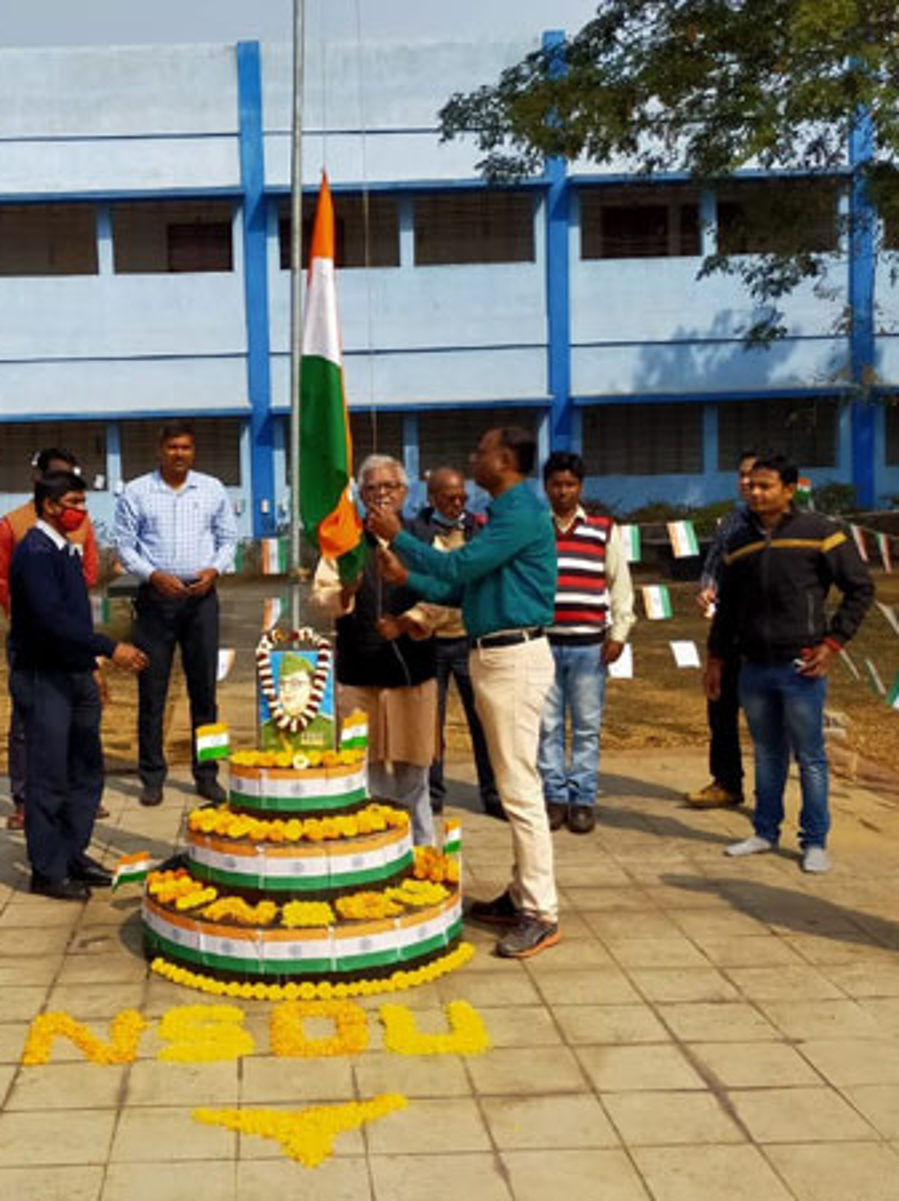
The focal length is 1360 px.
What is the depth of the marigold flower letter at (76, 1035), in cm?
435.9
